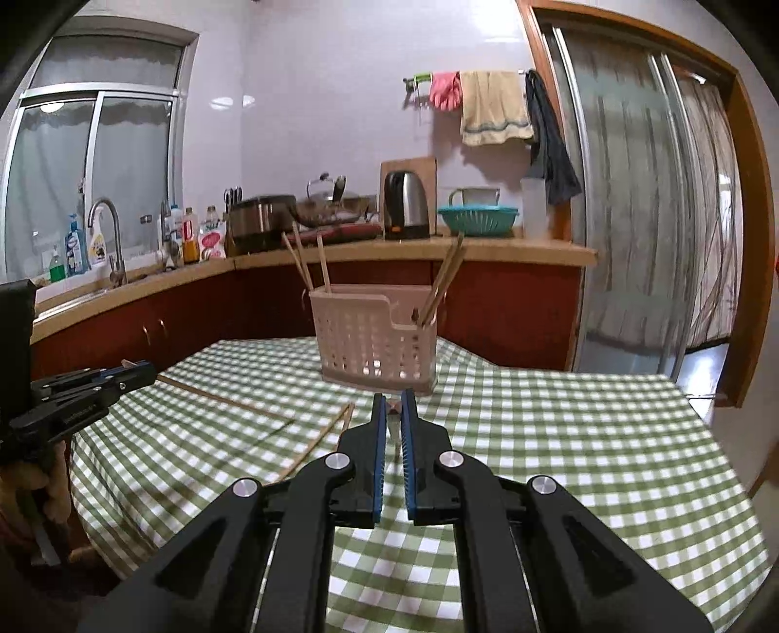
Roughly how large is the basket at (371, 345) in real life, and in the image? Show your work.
True span ≈ 15.8 cm
Edges: (371, 389), (373, 284)
Span in the image = √((373 − 371)² + (389 − 284)²) = 105 px
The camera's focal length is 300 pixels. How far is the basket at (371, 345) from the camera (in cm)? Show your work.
Distance = focal length × true span / span in the image = 300 × 15.8 / 105 = 45.1 cm
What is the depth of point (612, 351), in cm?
130.1
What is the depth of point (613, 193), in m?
1.072
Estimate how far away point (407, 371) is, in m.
0.412
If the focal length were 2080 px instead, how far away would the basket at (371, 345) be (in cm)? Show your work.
Distance = focal length × true span / span in the image = 2080 × 15.8 / 105 = 313.0 cm
